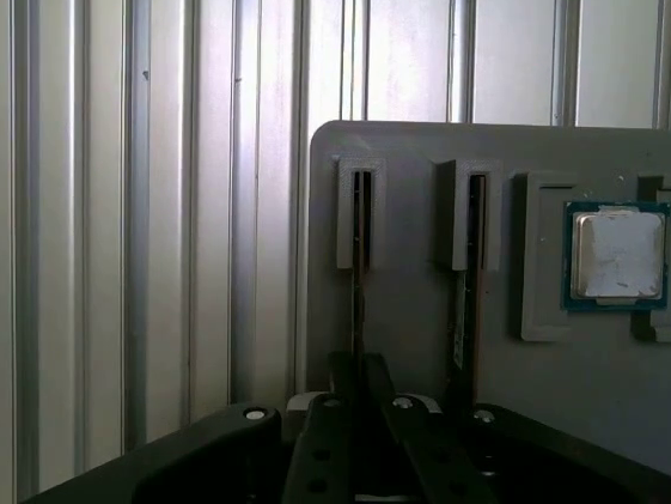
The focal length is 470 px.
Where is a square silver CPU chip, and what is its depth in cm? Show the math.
Pixel: (618, 241)
Edge pixels: (617, 206), (617, 304)
Size in pixels = 304 - 206 = 98 px
Actual size ~ 3.3 cm
Distance = focal length * actual size / size in pixels = 470 * 3.3 / 98 = 15.8 cm
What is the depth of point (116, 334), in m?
0.17
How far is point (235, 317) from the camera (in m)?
0.17
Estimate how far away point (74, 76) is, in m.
0.17
